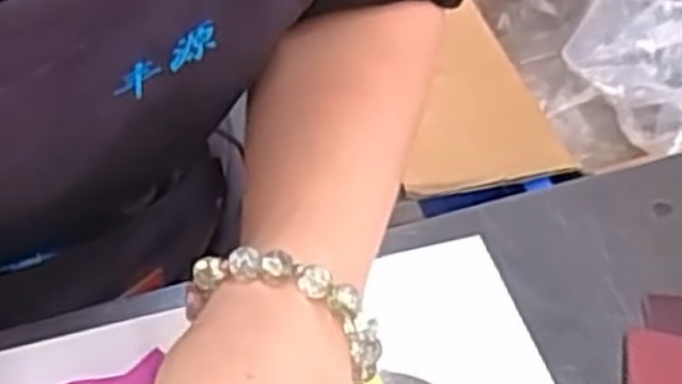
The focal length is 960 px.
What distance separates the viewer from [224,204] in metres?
0.53

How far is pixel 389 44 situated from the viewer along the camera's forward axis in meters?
0.37

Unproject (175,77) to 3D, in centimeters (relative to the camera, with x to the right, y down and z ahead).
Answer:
(-5.6, -3.9, 31.8)

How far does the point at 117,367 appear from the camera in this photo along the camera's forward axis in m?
0.35

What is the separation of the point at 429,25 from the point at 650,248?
126mm

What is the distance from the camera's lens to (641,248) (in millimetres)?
413

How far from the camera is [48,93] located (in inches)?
10.60

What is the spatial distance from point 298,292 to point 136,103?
3.50 inches

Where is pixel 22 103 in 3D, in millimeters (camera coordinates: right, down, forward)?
(-91, -26, 264)

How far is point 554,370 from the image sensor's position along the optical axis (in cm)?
37.2

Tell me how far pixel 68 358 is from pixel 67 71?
131mm

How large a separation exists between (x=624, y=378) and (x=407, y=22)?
6.09 inches

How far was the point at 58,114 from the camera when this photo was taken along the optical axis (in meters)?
0.29

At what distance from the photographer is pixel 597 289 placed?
1.298 ft

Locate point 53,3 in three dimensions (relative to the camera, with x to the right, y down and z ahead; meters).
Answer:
(-0.070, -0.046, 0.226)

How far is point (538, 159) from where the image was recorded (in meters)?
0.64
